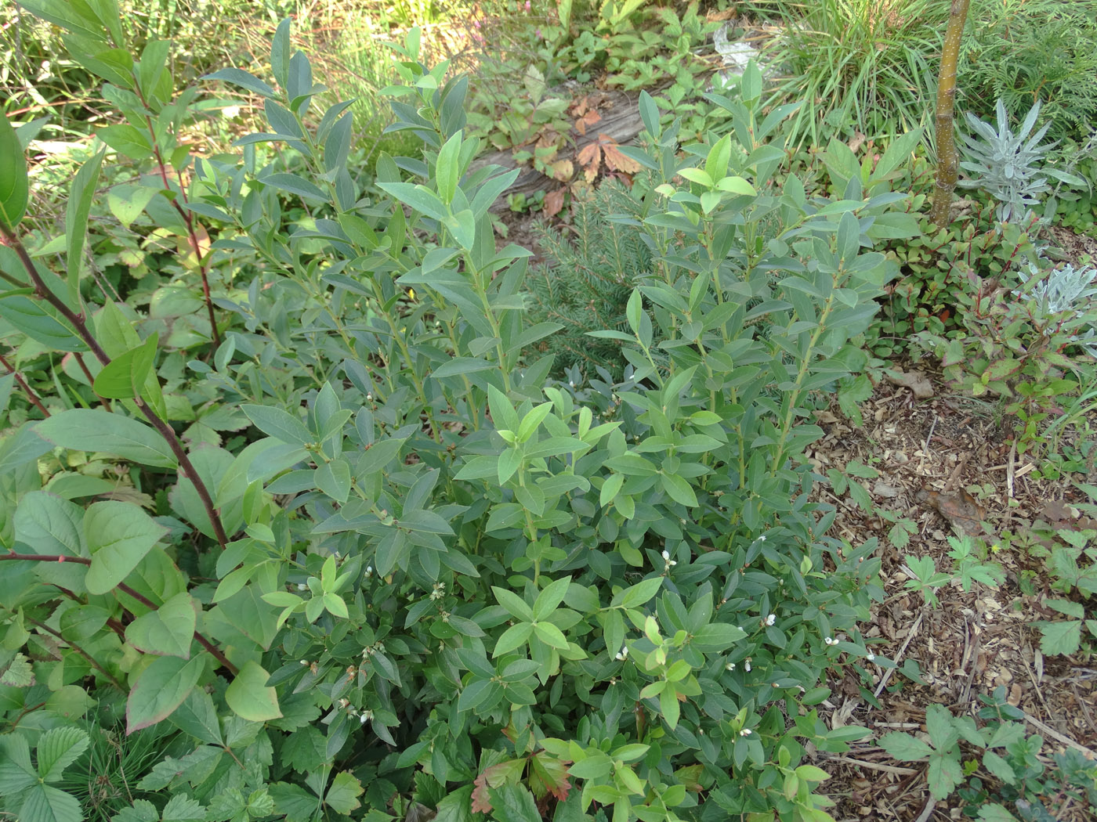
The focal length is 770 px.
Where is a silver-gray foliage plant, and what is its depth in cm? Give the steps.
Pixel: (1011, 164)
Endpoints: (968, 112), (1052, 210)
Apparent size = sqrt((1052 - 968)^2 + (210 - 112)^2) = 129 px
True size: about 19.8 cm
Distance from the camera = focal length * true size / apparent size = 770 * 19.8 / 129 = 118.2 cm
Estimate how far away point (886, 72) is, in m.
1.492
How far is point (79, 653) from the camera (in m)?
0.799
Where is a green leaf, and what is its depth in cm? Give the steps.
Pixel: (79, 221)
Endpoints: (69, 301), (96, 153)
Apparent size = sqrt((96 - 69)^2 + (301 - 153)^2) = 150 px
True size: about 10.7 cm
Distance from the camera = focal length * true size / apparent size = 770 * 10.7 / 150 = 54.9 cm
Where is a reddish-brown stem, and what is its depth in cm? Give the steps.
Pixel: (184, 215)
Endpoints: (134, 74), (219, 344)
Apparent size = sqrt((219 - 134)^2 + (344 - 74)^2) = 283 px
True size: about 33.8 cm
Distance from the camera = focal length * true size / apparent size = 770 * 33.8 / 283 = 92.0 cm
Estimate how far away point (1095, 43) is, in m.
1.311
